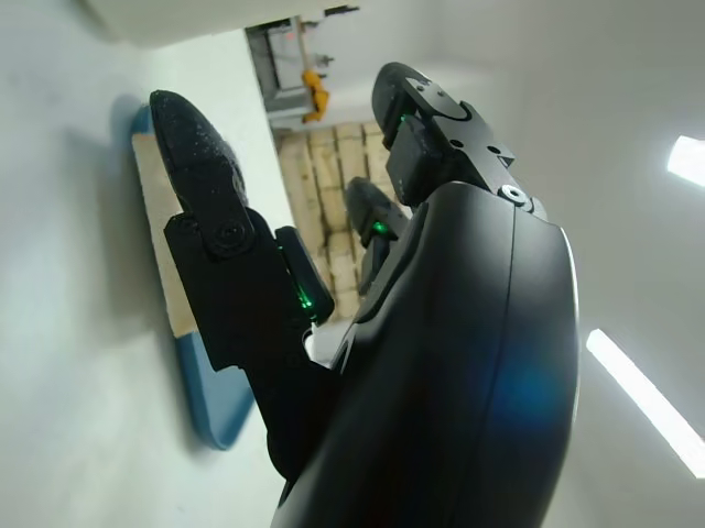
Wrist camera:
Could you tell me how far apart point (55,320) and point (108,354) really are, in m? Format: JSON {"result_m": 0.034}
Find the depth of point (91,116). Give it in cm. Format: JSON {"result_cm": 16.1}
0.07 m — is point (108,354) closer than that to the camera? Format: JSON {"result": false}
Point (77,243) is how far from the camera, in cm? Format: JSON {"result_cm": 14.6}
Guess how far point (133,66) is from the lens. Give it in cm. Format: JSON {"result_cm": 20.3}
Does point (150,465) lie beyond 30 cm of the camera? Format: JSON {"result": false}
